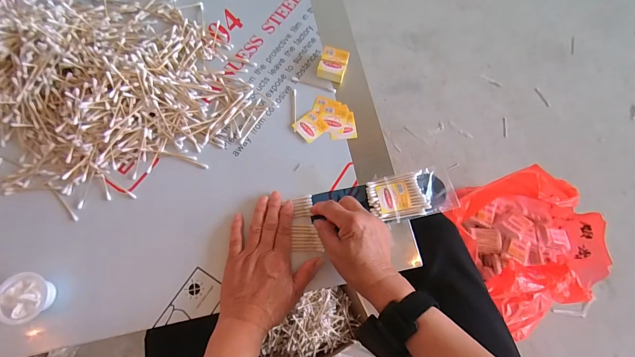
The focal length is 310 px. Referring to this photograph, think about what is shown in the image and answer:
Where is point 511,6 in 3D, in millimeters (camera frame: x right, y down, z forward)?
(718, -639, 1147)

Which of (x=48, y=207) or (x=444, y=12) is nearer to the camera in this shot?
(x=48, y=207)

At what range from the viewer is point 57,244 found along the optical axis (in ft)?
1.275

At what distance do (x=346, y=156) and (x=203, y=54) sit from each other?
0.885ft

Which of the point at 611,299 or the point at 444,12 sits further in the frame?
the point at 444,12

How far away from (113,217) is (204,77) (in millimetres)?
234

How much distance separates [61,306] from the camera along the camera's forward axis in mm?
366

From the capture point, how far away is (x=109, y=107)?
1.343ft

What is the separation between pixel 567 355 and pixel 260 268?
898 millimetres

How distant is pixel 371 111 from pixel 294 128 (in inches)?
4.76

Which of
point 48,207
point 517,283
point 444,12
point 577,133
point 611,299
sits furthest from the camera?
point 444,12

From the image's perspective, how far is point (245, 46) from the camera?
1.626 feet

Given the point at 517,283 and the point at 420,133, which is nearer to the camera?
the point at 517,283

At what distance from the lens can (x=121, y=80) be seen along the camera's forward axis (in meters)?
0.413

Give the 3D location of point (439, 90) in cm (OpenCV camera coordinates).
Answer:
(40.5, -29.3, 102.7)

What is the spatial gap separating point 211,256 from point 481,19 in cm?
124.3

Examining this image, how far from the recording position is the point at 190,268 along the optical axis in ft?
1.287

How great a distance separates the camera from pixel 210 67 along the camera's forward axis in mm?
472

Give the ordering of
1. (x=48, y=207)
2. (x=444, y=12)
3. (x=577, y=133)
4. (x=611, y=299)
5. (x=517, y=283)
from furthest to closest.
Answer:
(x=444, y=12) → (x=577, y=133) → (x=611, y=299) → (x=517, y=283) → (x=48, y=207)

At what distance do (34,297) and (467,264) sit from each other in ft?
1.726

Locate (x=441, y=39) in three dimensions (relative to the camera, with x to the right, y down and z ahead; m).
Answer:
(0.433, -0.487, 1.080)

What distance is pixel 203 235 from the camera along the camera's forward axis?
407 millimetres

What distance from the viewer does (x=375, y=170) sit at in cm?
44.6
